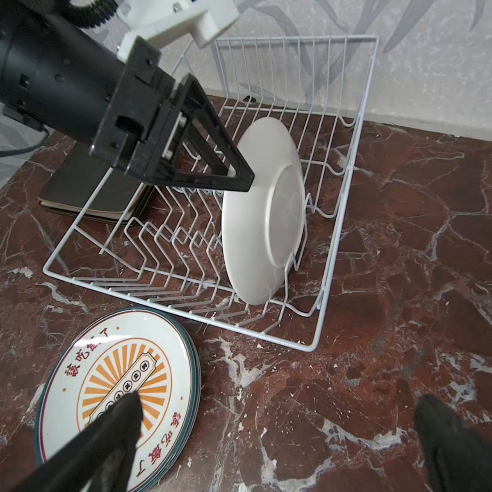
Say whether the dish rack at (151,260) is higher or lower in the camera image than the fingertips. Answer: Higher.
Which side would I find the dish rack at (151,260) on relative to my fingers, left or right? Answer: Left.
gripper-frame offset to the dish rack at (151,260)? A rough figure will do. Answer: Left: 195mm; down: 133mm; forward: 337mm.
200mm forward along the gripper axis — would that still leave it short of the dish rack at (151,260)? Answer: Yes.
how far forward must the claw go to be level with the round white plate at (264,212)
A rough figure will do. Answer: 197mm.
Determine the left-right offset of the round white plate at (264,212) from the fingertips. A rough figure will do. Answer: Left: 7mm.
